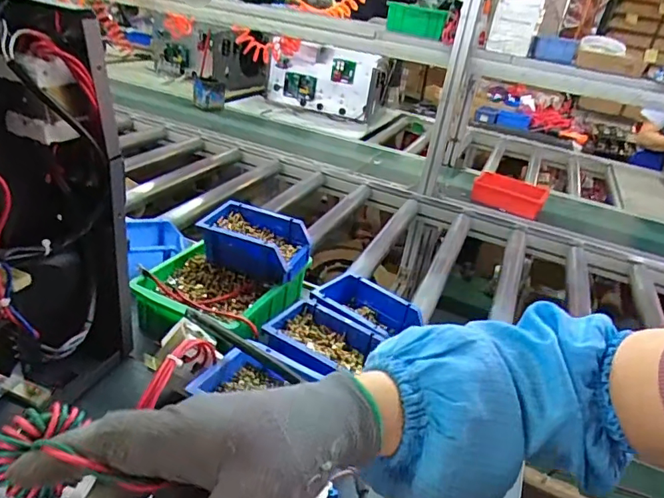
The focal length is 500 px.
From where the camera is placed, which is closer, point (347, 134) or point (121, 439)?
point (121, 439)

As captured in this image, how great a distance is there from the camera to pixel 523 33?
1.230m

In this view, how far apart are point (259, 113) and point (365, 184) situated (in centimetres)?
58.8

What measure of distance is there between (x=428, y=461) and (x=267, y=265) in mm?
495

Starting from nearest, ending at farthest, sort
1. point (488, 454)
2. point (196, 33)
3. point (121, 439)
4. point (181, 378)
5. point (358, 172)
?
point (121, 439)
point (488, 454)
point (181, 378)
point (358, 172)
point (196, 33)

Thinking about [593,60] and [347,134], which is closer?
[593,60]

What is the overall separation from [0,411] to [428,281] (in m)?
0.748

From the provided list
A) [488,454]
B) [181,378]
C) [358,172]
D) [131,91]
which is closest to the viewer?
[488,454]

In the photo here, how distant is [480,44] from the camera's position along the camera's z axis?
1265 millimetres

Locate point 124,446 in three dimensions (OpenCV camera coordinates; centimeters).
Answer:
(-9.2, 8.7, 22.0)

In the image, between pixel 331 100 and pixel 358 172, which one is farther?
pixel 331 100

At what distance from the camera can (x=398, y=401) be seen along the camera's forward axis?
276mm

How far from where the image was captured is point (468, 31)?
4.057ft

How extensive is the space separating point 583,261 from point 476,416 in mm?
1194

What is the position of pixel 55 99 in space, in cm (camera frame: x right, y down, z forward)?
(-26.4, -14.3, 47.5)

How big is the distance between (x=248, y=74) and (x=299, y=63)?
0.377 m

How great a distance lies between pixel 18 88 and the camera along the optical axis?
472 mm

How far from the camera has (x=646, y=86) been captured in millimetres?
1088

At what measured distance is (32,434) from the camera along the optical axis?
236 millimetres

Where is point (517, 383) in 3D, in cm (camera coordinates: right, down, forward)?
(11.3, 8.1, 30.2)

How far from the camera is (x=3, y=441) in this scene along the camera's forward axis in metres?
0.231

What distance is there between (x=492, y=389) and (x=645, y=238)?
1.321 meters

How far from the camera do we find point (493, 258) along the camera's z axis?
2510mm
